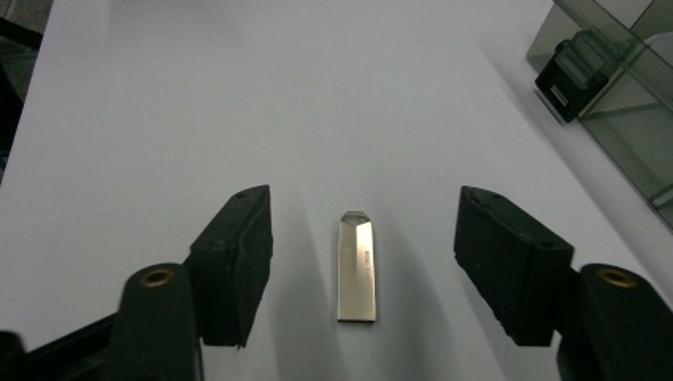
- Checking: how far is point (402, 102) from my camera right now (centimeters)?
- The camera is 16.5 cm from point (402, 102).
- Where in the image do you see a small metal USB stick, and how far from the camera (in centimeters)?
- (357, 265), 11.8 cm
